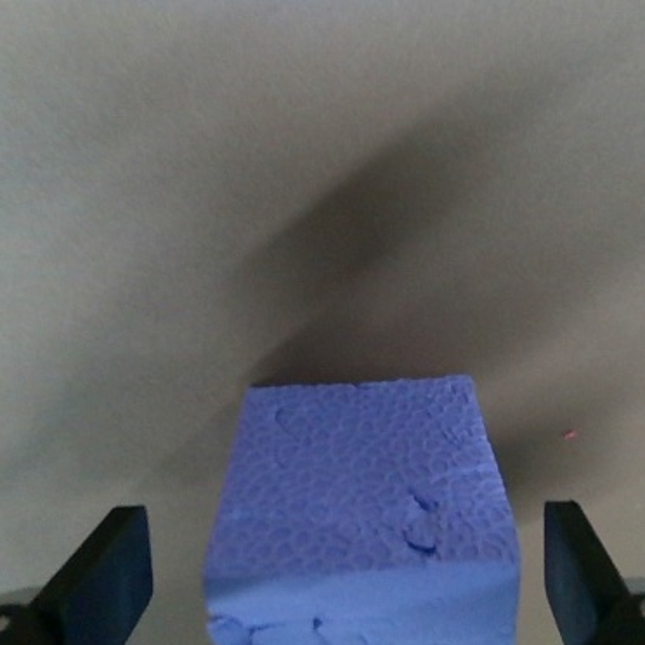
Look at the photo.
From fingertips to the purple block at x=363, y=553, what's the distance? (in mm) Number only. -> 37
